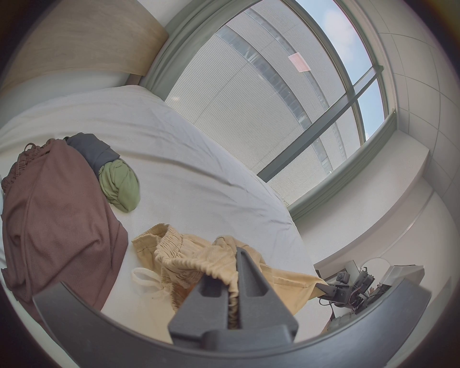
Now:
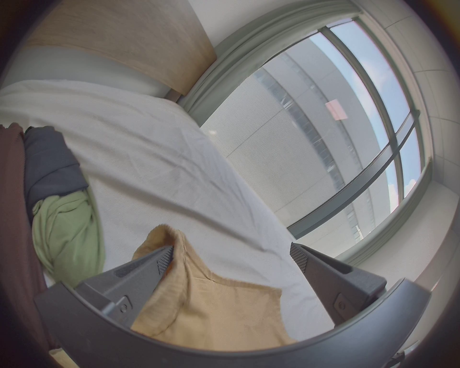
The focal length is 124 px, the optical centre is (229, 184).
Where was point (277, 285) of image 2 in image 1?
[244, 206]
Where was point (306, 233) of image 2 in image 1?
[274, 176]
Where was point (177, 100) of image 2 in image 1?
[139, 82]
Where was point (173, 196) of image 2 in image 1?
[162, 155]
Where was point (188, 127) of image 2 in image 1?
[155, 104]
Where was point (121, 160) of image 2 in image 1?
[125, 141]
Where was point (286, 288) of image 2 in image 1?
[253, 209]
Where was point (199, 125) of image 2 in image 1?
[163, 99]
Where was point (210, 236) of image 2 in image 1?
[189, 174]
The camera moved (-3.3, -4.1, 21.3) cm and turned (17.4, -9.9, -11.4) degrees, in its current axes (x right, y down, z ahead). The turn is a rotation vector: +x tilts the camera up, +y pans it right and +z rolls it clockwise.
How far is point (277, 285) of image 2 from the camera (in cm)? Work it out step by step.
In image 1: (244, 206)
Lens distortion: too large to triangulate
Depth by eye ≈ 35.6 cm
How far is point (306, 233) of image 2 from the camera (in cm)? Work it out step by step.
In image 1: (274, 176)
Lens distortion: too large to triangulate
Depth by eye ≈ 105.9 cm
